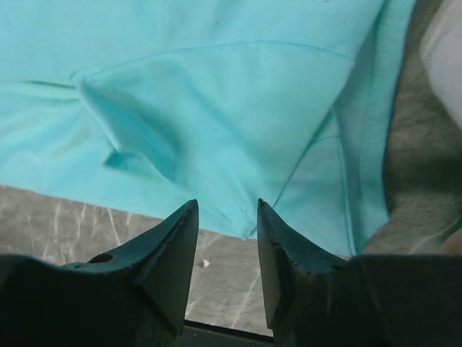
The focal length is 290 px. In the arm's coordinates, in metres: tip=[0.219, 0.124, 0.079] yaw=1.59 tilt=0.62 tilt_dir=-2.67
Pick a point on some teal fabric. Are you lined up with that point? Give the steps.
Teal fabric: pixel (143, 108)
Going straight down, the gripper lands at: (255, 172)
Offset right in the image ≈ -0.082 m
Offset up in the image ≈ 0.044 m
Image right, in the arm's axes = (cos(yaw), sin(yaw)) = (cos(1.59), sin(1.59)) = (-0.019, 1.000)
Image up, in the arm's axes = (-sin(yaw), cos(yaw)) = (-1.000, -0.019)
Move = offset right · image right + offset up · image up = -0.082 · (-0.019, 1.000) + 0.044 · (-1.000, -0.019) = (-0.042, -0.083) m
New position = tip + move = (0.219, 0.124) + (-0.042, -0.083) = (0.177, 0.041) m
Distance to move = √((-0.042)² + (-0.083)²) = 0.093 m
Lined up (within 0.02 m)? 0.093 ≥ 0.02, so no
